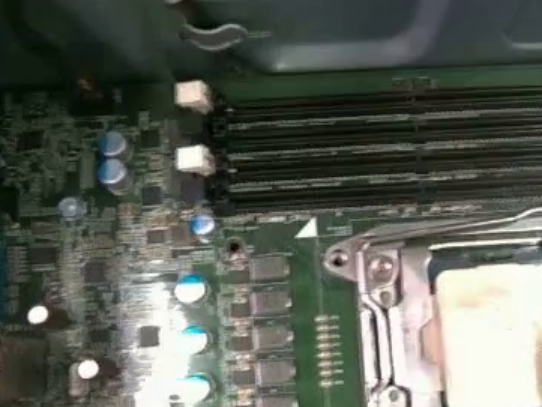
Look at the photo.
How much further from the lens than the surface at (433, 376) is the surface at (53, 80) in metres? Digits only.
0.039

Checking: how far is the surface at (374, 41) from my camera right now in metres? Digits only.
0.196

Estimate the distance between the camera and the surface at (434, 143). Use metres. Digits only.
0.193

